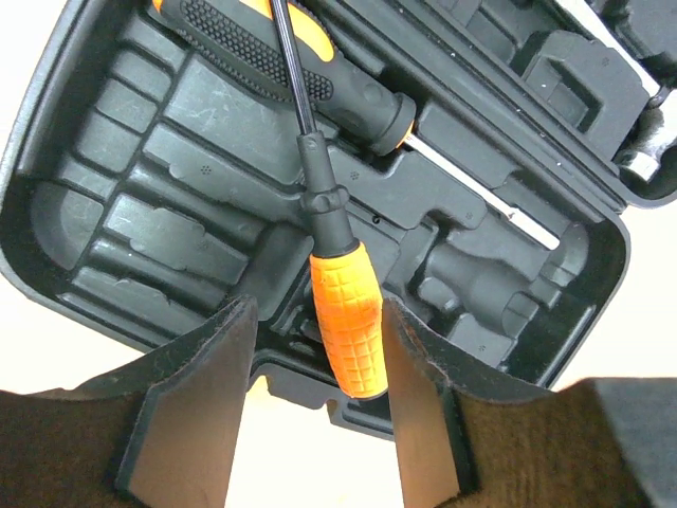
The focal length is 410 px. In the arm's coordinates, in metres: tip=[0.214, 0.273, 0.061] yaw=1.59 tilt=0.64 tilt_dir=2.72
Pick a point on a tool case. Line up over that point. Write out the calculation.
Tool case: at (151, 189)
Going straight down, the gripper lands at: (315, 302)
Gap right in the picture ~ -0.054 m
Gap up in the picture ~ 0.040 m
Picture right, in the arm's axes = (cos(yaw), sin(yaw)) = (cos(1.59), sin(1.59)) = (-0.019, 1.000)
Picture up, in the arm's axes = (-sin(yaw), cos(yaw)) = (-1.000, -0.019)
Move = gap right * picture right + gap up * picture up = -0.054 * (-0.019, 1.000) + 0.040 * (-1.000, -0.019) = (-0.039, -0.055) m
New position = tip + move = (0.214, 0.273) + (-0.039, -0.055) = (0.175, 0.218) m
Length of the move = sqrt((-0.039)**2 + (-0.055)**2) = 0.067 m
Lined up already (within 0.02 m)? 0.067 >= 0.02, so no
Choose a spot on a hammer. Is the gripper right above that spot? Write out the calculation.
Hammer: at (640, 159)
Going straight down, the gripper lands at: (315, 302)
Gap right in the picture ~ 0.171 m
Gap up in the picture ~ 0.047 m
Picture right, in the arm's axes = (cos(yaw), sin(yaw)) = (cos(1.59), sin(1.59)) = (-0.019, 1.000)
Picture up, in the arm's axes = (-sin(yaw), cos(yaw)) = (-1.000, -0.019)
Move = gap right * picture right + gap up * picture up = 0.171 * (-0.019, 1.000) + 0.047 * (-1.000, -0.019) = (-0.050, 0.170) m
New position = tip + move = (0.214, 0.273) + (-0.050, 0.170) = (0.164, 0.443) m
Length of the move = sqrt((-0.050)**2 + 0.170**2) = 0.177 m
Lined up (within 0.02 m)? 0.177 >= 0.02, so no
